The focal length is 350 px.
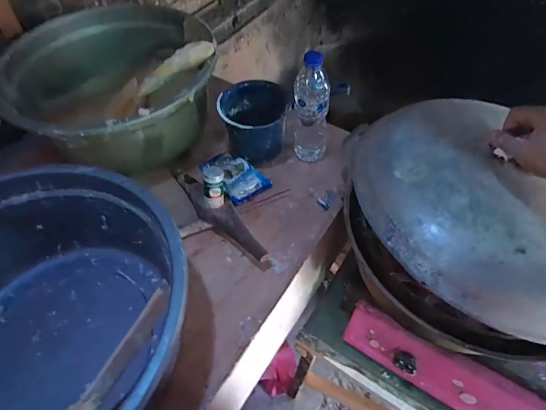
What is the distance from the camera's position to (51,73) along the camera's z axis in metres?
0.791

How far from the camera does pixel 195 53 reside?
68.5cm

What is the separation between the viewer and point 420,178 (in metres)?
0.485

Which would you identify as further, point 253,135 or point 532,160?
point 253,135

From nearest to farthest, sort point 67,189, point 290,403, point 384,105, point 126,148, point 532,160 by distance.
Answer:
point 532,160 → point 67,189 → point 126,148 → point 290,403 → point 384,105

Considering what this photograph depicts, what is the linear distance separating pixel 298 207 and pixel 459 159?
29.6 cm

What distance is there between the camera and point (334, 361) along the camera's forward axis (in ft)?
2.612

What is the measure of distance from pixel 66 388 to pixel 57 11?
2.877 feet

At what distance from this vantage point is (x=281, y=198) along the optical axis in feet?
2.293

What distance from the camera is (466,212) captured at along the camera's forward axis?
0.450m

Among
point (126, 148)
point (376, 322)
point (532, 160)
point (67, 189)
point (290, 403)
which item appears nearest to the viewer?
point (532, 160)

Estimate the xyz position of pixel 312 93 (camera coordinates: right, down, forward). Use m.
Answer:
(0.071, -0.198, 0.624)

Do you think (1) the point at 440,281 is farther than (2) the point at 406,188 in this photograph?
No

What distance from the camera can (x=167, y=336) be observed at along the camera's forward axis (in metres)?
0.380

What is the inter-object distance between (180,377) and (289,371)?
863 mm

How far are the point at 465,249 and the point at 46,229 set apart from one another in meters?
0.647

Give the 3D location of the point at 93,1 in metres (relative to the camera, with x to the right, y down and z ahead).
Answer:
(-0.488, -0.553, 0.967)

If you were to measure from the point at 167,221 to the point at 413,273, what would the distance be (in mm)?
328

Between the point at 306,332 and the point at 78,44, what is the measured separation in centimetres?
85.7

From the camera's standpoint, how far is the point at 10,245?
596mm

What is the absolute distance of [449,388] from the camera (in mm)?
713

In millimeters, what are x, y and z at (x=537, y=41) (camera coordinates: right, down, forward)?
(1135, -700, 1492)

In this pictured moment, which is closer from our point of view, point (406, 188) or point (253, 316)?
point (406, 188)
